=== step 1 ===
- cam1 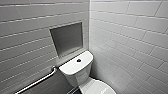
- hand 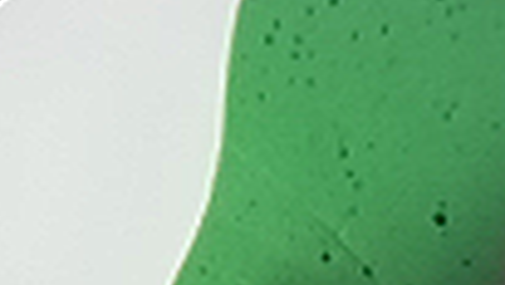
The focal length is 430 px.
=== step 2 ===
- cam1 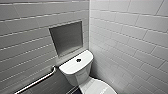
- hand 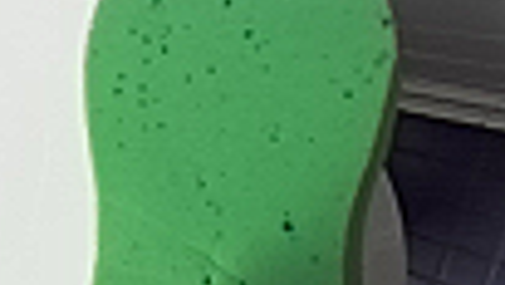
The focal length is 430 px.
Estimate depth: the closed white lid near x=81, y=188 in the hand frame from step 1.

about 28.0 cm

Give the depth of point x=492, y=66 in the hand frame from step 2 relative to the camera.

about 38.0 cm

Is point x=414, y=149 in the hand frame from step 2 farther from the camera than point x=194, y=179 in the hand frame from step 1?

yes

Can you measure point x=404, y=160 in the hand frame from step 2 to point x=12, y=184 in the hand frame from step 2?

about 50.8 cm

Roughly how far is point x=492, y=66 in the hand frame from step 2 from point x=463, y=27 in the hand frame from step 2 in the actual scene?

about 9.9 cm

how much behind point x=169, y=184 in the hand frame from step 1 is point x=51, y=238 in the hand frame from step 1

about 4.3 cm

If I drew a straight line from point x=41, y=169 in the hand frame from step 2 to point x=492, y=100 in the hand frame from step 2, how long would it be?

about 45.9 cm

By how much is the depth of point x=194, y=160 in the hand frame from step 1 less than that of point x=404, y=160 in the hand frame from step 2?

37.7 cm

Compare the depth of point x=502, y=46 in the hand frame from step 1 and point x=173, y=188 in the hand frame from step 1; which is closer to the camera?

point x=502, y=46 in the hand frame from step 1

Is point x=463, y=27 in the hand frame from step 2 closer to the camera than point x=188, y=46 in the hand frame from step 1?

no

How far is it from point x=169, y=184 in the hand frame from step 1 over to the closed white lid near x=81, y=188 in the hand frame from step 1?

about 7.6 cm

